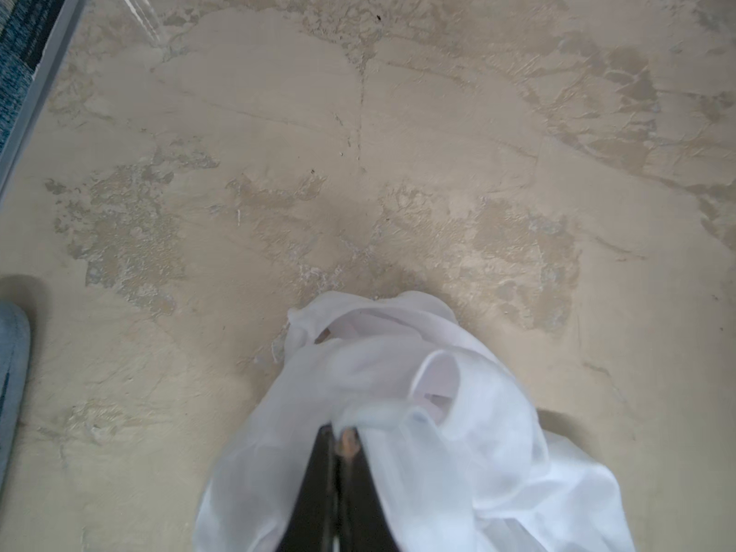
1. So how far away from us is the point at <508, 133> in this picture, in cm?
The point at <508, 133> appears at a camera distance of 24.6 centimeters.
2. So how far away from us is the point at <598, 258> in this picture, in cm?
The point at <598, 258> appears at a camera distance of 23.3 centimeters.
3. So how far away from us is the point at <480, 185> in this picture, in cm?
The point at <480, 185> appears at a camera distance of 23.7 centimeters.
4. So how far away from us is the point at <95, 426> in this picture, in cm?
The point at <95, 426> appears at a camera distance of 19.0 centimeters.
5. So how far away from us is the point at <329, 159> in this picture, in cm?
The point at <329, 159> appears at a camera distance of 23.3 centimeters.
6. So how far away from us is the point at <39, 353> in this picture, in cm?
The point at <39, 353> appears at a camera distance of 19.4 centimeters.
